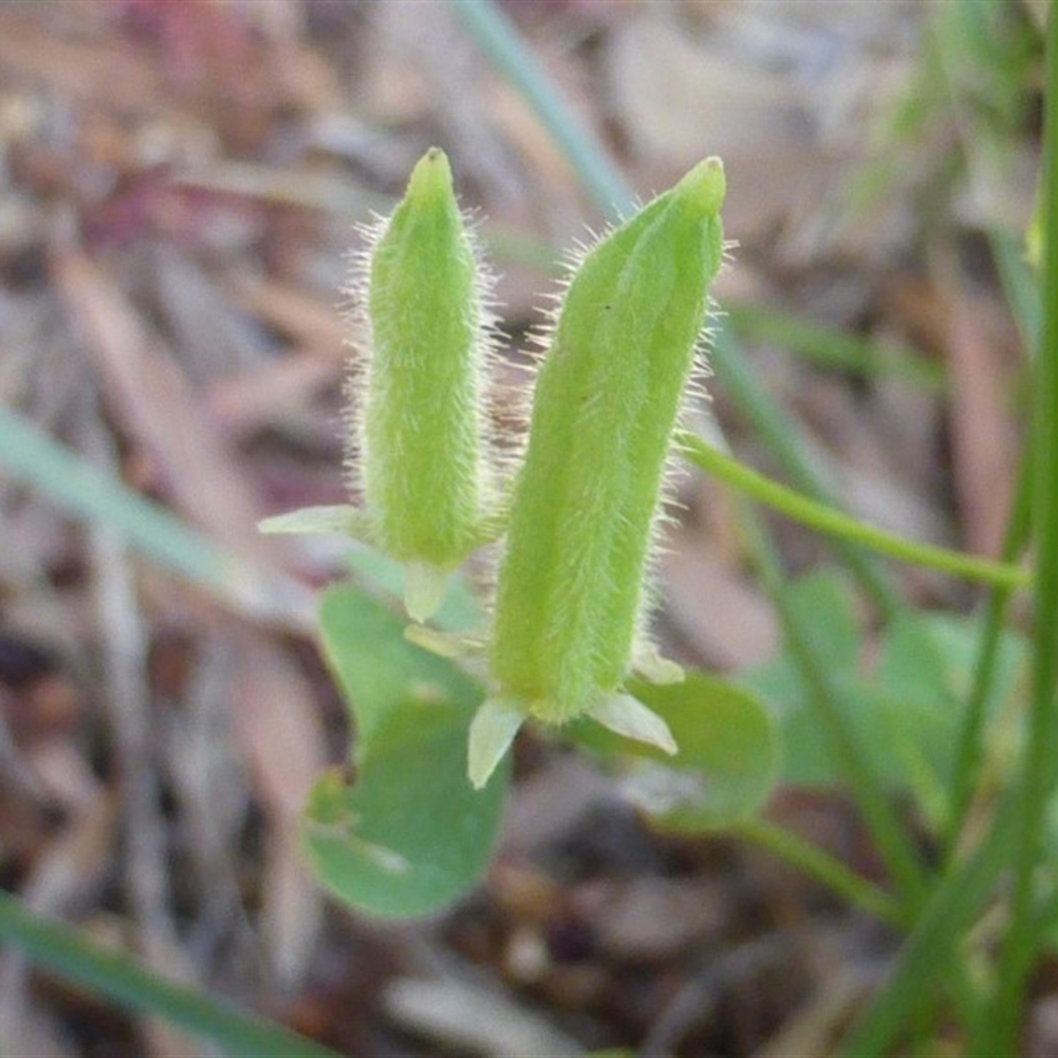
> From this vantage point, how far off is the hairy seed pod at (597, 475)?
Approximately 5.2 cm.
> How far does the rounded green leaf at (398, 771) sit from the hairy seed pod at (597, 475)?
Approximately 1.6 cm.
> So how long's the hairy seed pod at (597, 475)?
Approximately 1.4 cm.
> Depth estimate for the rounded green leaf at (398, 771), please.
Approximately 6.4 cm.
